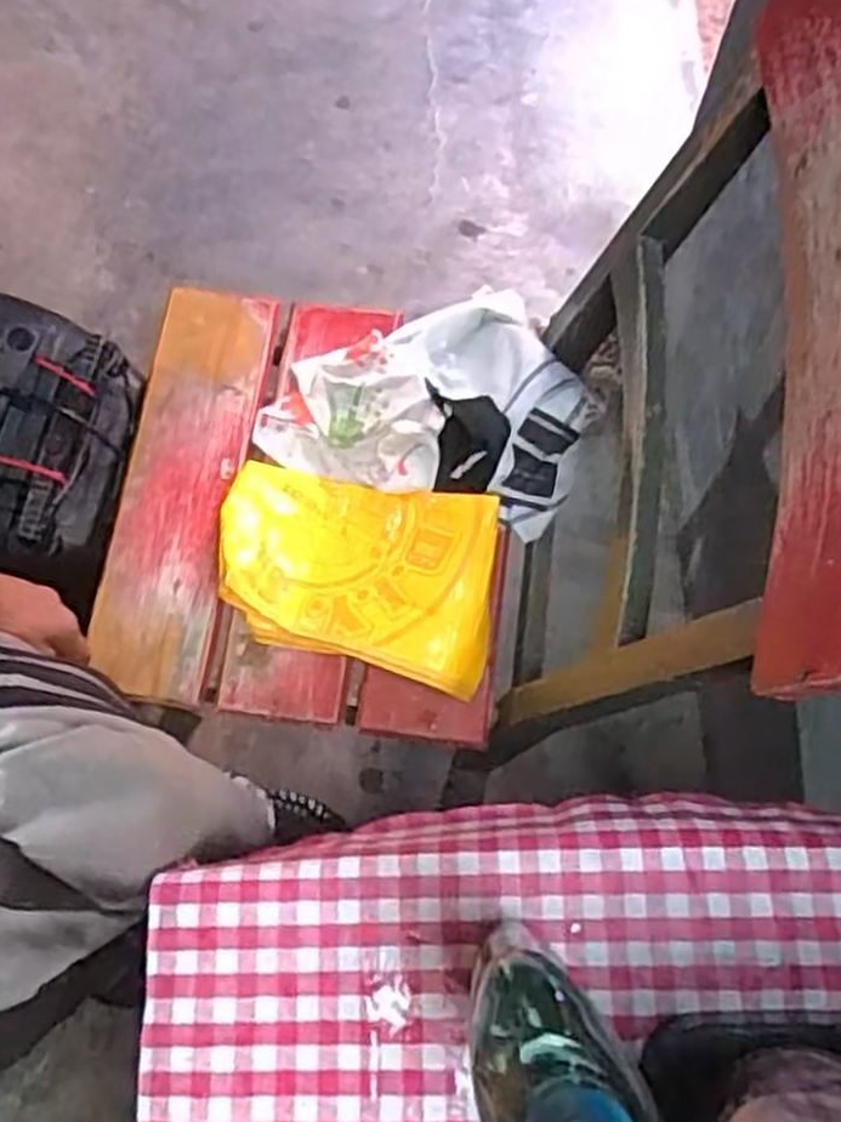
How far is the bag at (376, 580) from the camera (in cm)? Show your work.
Edges: (218, 559), (492, 602)
Real size: about 24.8 cm
Size in pixels = sqrt((492 - 218)^2 + (602 - 559)^2) = 277 px
Focal length: about 960 px
Distance from the camera = focal length * real size / size in pixels = 960 * 24.8 / 277 = 85.9 cm
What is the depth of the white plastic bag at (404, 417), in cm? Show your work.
Edges: (287, 366), (575, 455)
Real size: about 28.8 cm
Size in pixels = sqrt((575 - 287)^2 + (455 - 366)^2) = 301 px
Distance from the camera = focal length * real size / size in pixels = 960 * 28.8 / 301 = 91.9 cm
